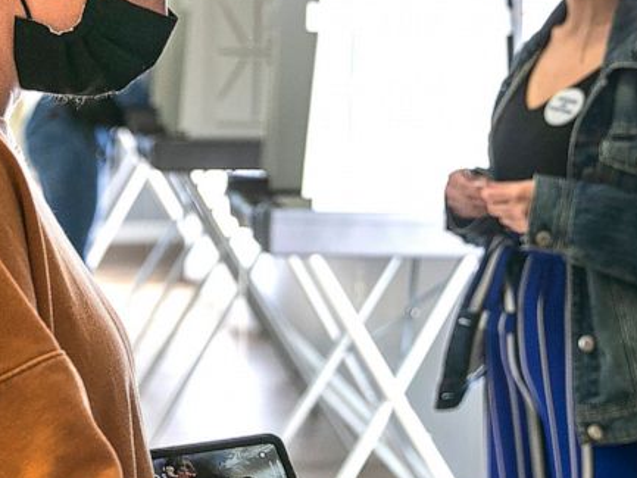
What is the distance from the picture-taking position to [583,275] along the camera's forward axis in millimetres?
2238

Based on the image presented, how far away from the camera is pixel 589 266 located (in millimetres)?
2187

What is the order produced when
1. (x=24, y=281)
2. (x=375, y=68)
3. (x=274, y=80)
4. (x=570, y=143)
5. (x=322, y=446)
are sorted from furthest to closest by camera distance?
(x=322, y=446) → (x=274, y=80) → (x=375, y=68) → (x=570, y=143) → (x=24, y=281)

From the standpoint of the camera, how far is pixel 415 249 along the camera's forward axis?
3.35 meters

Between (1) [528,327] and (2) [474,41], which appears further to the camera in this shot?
(2) [474,41]

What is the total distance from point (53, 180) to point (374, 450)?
1291 mm

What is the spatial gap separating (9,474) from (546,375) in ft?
4.64

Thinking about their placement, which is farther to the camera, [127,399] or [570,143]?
[570,143]

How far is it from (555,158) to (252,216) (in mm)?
1375

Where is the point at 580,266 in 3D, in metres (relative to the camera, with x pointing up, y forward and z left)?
(-0.04, 2.23, -0.34)

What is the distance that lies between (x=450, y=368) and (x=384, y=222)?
3.09 ft

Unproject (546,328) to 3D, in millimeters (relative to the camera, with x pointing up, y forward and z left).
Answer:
(-120, 2280, -305)

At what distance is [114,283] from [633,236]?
19.4 ft

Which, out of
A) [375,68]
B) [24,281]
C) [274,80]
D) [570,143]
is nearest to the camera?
[24,281]

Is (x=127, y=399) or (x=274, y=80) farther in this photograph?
(x=274, y=80)

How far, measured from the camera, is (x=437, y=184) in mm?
3402

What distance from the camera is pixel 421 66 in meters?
3.33

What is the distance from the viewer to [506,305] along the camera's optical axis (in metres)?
2.35

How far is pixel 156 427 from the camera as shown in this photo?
16.5 feet

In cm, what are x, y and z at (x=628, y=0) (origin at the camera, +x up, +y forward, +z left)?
(31, 225, -41)

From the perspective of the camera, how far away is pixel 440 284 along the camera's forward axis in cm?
456

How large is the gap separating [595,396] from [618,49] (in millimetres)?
450

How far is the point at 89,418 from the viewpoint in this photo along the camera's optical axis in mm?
972
